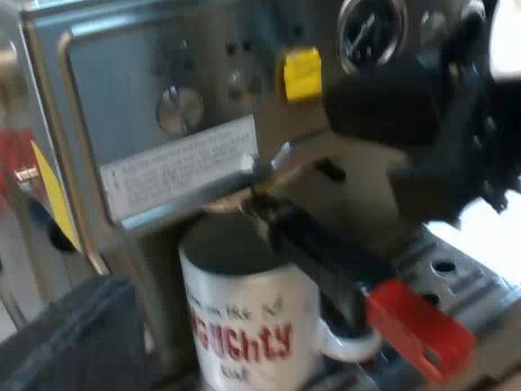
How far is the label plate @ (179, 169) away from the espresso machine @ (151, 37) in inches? 2.3
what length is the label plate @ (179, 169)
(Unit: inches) 2.7
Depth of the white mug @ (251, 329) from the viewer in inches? 15.5
